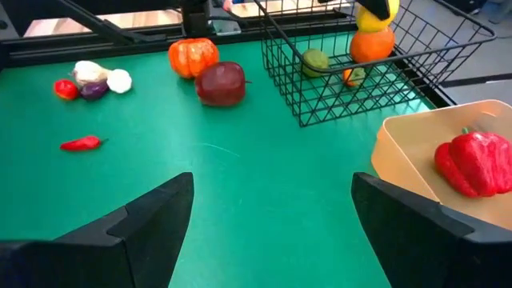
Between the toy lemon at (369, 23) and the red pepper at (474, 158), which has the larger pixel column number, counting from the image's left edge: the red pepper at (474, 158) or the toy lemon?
The red pepper

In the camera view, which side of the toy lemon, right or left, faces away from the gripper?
Right

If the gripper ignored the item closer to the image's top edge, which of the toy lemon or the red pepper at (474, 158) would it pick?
The red pepper

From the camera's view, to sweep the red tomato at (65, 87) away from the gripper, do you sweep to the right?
No

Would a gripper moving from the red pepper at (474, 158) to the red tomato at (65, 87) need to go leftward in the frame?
Yes

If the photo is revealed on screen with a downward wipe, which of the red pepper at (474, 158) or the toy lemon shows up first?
The toy lemon

